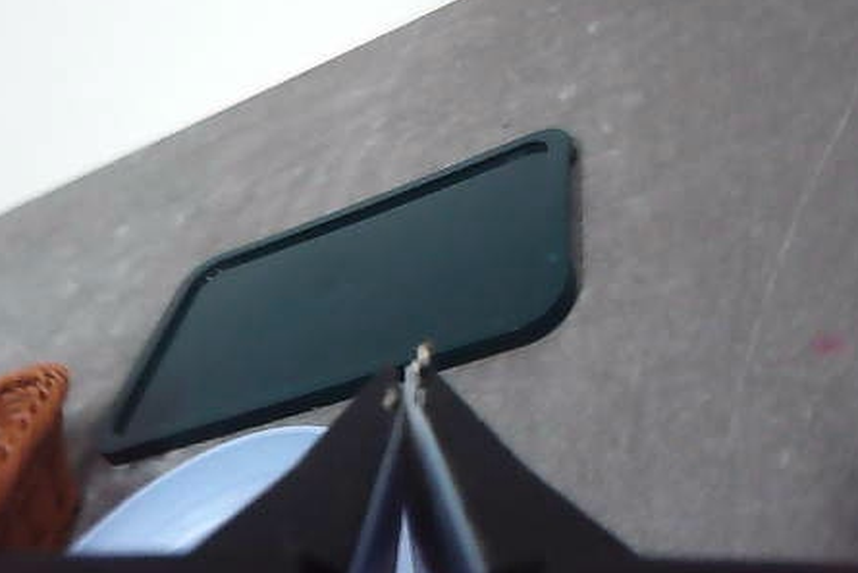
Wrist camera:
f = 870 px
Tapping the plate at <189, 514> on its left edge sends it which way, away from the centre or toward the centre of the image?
toward the centre

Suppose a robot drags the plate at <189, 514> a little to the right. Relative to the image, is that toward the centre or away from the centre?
toward the centre

